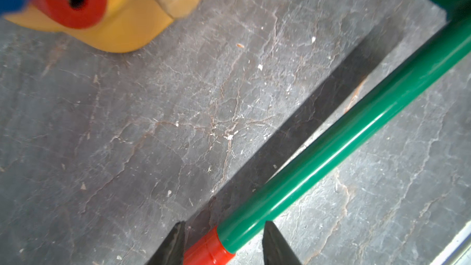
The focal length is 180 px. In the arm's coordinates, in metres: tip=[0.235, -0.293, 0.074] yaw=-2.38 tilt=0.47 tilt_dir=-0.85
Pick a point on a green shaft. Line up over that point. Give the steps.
Green shaft: at (317, 157)
Going straight down, the gripper lands at: (221, 197)
Offset right in the image: about 0.066 m
Offset up in the image: about 0.037 m
Image right, in the arm's axes = (cos(yaw), sin(yaw)) = (cos(-2.38), sin(-2.38)) = (-0.724, -0.690)
Image up, in the arm's axes = (-sin(yaw), cos(yaw)) = (0.690, -0.724)
Move = offset right * image right + offset up * image up = 0.066 * (-0.724, -0.690) + 0.037 * (0.690, -0.724) = (-0.022, -0.072) m
Target = tip + move = (0.235, -0.293) + (-0.022, -0.072) = (0.213, -0.365) m
Distance to move = sqrt((-0.022)^2 + (-0.072)^2) = 0.075 m
Lined up before moving (within 0.02 m)? 0.075 >= 0.02, so no
